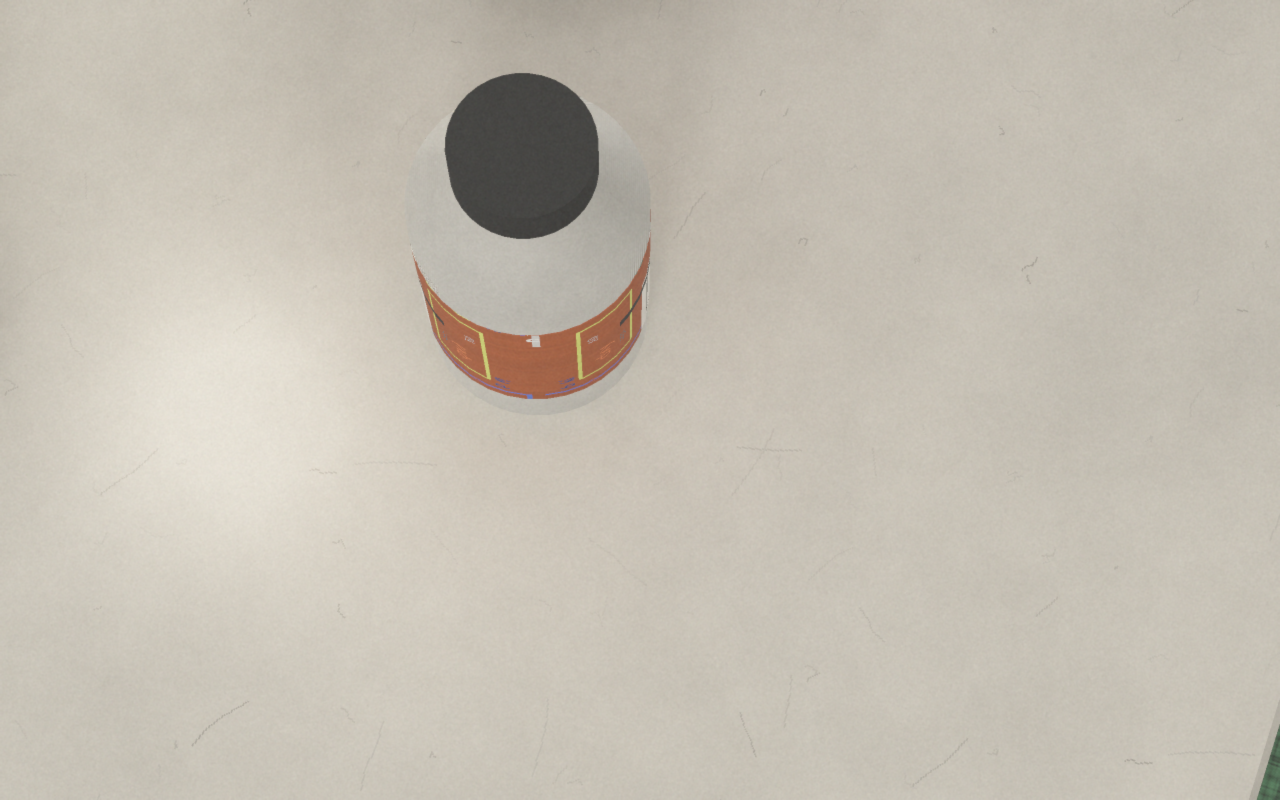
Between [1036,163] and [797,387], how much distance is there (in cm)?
7.9

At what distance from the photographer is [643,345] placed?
0.662m

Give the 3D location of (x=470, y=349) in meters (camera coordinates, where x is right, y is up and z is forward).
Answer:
(-0.037, 0.011, 0.617)

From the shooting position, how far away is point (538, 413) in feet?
2.154

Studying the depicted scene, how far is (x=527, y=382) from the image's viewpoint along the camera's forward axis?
629mm

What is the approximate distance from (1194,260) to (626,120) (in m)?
0.138

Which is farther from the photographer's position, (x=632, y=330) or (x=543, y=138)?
(x=632, y=330)

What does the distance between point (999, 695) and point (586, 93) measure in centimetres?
17.2

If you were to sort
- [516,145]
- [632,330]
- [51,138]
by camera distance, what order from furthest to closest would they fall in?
[51,138] → [632,330] → [516,145]

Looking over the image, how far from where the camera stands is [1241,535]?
2.137ft

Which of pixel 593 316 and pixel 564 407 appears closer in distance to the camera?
pixel 593 316

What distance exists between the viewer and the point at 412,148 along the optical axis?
674 mm

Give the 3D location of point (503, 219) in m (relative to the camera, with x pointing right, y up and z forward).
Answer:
(-0.026, 0.035, 0.553)

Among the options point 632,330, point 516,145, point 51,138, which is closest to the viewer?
point 516,145

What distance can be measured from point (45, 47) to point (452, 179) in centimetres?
16.9

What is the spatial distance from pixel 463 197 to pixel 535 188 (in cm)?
1.4

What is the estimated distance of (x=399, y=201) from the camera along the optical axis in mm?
671

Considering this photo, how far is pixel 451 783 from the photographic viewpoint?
636mm

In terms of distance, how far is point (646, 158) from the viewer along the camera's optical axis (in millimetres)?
674

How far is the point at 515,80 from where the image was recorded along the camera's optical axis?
0.558 m

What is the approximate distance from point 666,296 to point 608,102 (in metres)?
0.050

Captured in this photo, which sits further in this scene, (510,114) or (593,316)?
(593,316)

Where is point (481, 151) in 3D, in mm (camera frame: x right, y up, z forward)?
(-31, 48, 554)
